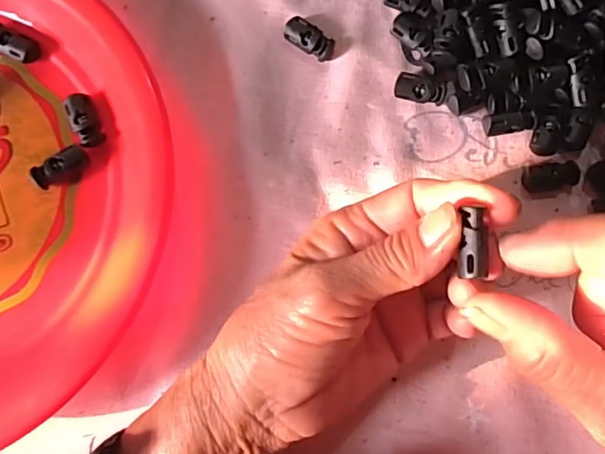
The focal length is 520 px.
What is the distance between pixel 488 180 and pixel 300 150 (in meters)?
0.103

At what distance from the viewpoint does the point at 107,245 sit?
0.880 ft

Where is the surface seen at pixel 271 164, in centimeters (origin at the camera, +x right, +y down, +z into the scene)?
(-1.6, -3.3, 27.3)

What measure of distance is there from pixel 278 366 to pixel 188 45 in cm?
17.9

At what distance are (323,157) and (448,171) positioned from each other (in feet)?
0.222

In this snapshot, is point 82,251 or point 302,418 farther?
point 82,251

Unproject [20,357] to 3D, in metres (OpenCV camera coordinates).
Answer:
(-0.134, 0.062, 0.260)

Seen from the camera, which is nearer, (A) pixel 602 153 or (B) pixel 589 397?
(B) pixel 589 397

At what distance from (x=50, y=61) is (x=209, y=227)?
0.125m

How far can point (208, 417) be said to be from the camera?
0.701 ft

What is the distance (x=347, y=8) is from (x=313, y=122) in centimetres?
6.8

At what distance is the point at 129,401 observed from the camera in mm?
271

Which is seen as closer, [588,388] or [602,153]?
[588,388]

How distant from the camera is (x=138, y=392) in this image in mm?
271

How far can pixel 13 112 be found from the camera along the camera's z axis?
11.02 inches

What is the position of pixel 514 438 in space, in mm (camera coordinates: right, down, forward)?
(108, 107, 262)

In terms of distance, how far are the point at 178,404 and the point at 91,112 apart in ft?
0.510

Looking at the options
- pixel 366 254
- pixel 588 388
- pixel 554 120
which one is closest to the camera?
pixel 588 388

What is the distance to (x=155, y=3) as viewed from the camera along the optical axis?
0.935 ft

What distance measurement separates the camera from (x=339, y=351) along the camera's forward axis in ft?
0.667

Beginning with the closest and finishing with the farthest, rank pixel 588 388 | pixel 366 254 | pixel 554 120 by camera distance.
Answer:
pixel 588 388 < pixel 366 254 < pixel 554 120

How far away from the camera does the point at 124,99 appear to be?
26.6 cm

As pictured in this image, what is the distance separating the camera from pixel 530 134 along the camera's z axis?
271 mm
